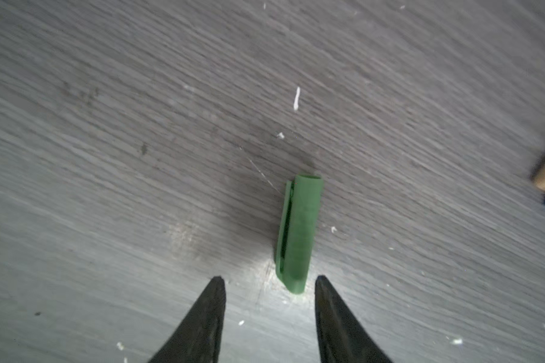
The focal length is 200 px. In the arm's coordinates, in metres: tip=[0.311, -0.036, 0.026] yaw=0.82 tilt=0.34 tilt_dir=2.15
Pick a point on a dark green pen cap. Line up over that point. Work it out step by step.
Dark green pen cap: at (298, 232)
Spot straight below the gripper: (262, 267)
Error right in the image ≈ 0.017 m
Error up in the image ≈ 0.023 m
Image right, in the arm's axes = (cos(yaw), sin(yaw)) = (cos(0.82), sin(0.82)) = (0.682, 0.731)
Image up, in the arm's axes = (-sin(yaw), cos(yaw)) = (-0.731, 0.682)
Move = error right × image right + error up × image up = 0.017 × (0.682, 0.731) + 0.023 × (-0.731, 0.682) = (-0.005, 0.028) m
Target = tip + move = (0.311, -0.036) + (-0.005, 0.028) = (0.306, -0.008) m
Length of the move = √((-0.005)² + 0.028²) = 0.028 m
Lined up before the move (within 0.02 m)? 0.028 ≥ 0.02, so no
